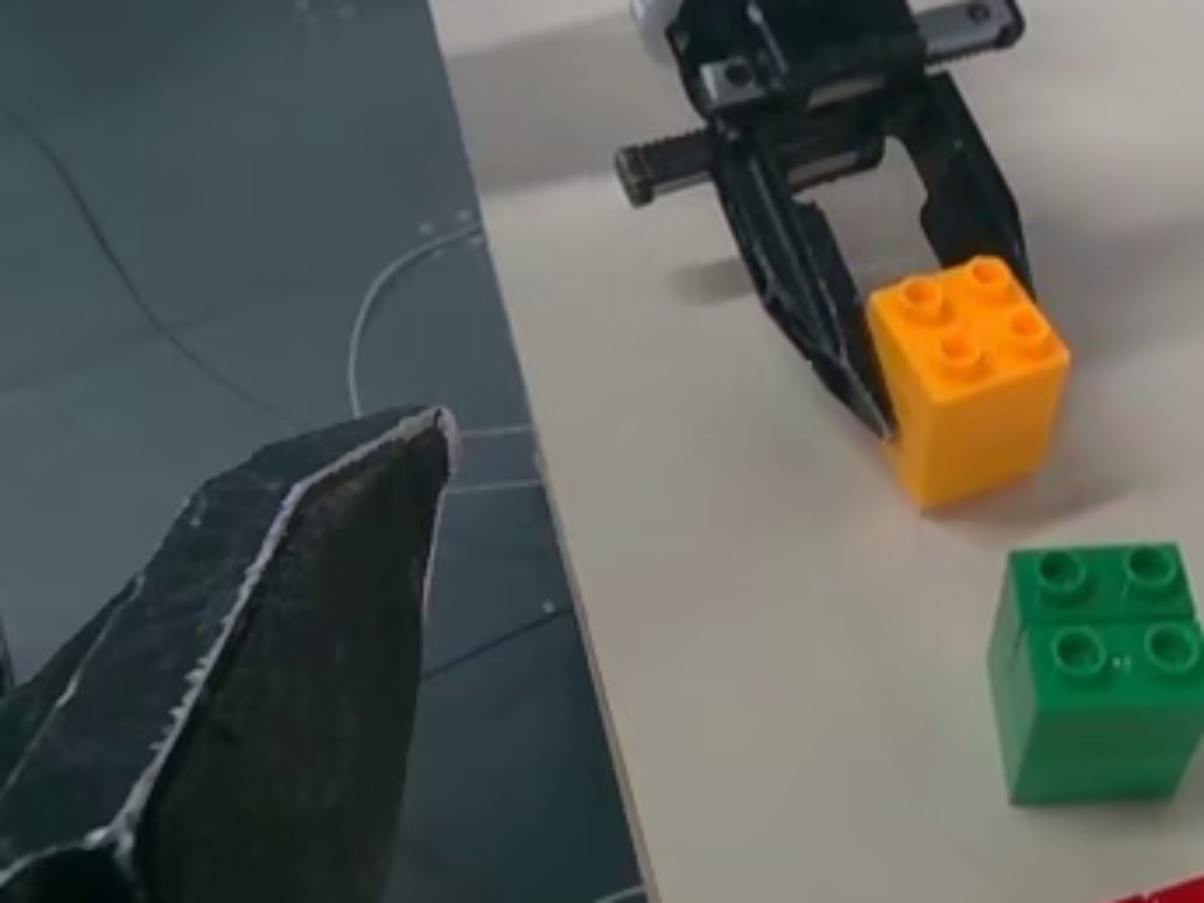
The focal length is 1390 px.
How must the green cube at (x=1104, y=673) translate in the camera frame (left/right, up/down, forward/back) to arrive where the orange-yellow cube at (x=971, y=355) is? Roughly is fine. Left 17 mm, then up 52 mm, then forward 39 mm
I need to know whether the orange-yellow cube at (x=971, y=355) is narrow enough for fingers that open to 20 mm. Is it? No
